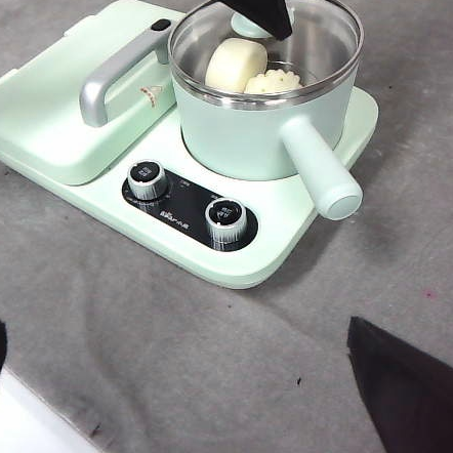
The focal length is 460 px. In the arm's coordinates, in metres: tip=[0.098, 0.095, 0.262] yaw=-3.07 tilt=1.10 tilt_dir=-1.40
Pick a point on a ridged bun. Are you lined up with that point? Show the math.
Ridged bun: pixel (276, 81)
Going straight down, the gripper lands: below the image
Offset right in the image ≈ 0.064 m
Offset up in the image ≈ 0.298 m
Image right, in the arm's axes = (cos(yaw), sin(yaw)) = (cos(-3.07), sin(-3.07)) = (-0.997, -0.072)
Image up, in the arm's axes = (-sin(yaw), cos(yaw)) = (0.072, -0.997)
Move = offset right × image right + offset up × image up = 0.064 × (-0.997, -0.072) + 0.298 × (0.072, -0.997) = (-0.042, -0.302) m
Target = tip + move = (0.098, 0.095) + (-0.042, -0.302) = (0.056, -0.207) m
Length of the move = √((-0.042)² + (-0.302)²) = 0.305 m
Lined up (within 0.02 m)? 0.305 ≥ 0.02, so no
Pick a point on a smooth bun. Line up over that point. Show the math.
Smooth bun: pixel (235, 63)
Going straight down, the gripper lands: below the image
Offset right in the image ≈ 0.031 m
Offset up in the image ≈ 0.314 m
Image right, in the arm's axes = (cos(yaw), sin(yaw)) = (cos(-3.07), sin(-3.07)) = (-0.997, -0.072)
Image up, in the arm's axes = (-sin(yaw), cos(yaw)) = (0.072, -0.997)
Move = offset right × image right + offset up × image up = 0.031 × (-0.997, -0.072) + 0.314 × (0.072, -0.997) = (-0.008, -0.315) m
Target = tip + move = (0.098, 0.095) + (-0.008, -0.315) = (0.090, -0.220) m
Length of the move = √((-0.008)² + (-0.315)²) = 0.315 m
Already lined up (within 0.02 m)? 0.315 ≥ 0.02, so no
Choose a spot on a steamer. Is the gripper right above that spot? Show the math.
Steamer: pixel (260, 132)
Going straight down, the gripper lands: below the image
Offset right in the image ≈ 0.044 m
Offset up in the image ≈ 0.231 m
Image right, in the arm's axes = (cos(yaw), sin(yaw)) = (cos(-3.07), sin(-3.07)) = (-0.997, -0.072)
Image up, in the arm's axes = (-sin(yaw), cos(yaw)) = (0.072, -0.997)
Move = offset right × image right + offset up × image up = 0.044 × (-0.997, -0.072) + 0.231 × (0.072, -0.997) = (-0.027, -0.233) m
Target = tip + move = (0.098, 0.095) + (-0.027, -0.233) = (0.071, -0.138) m
Length of the move = √((-0.027)² + (-0.233)²) = 0.235 m
Lined up (within 0.02 m)? 0.235 ≥ 0.02, so no
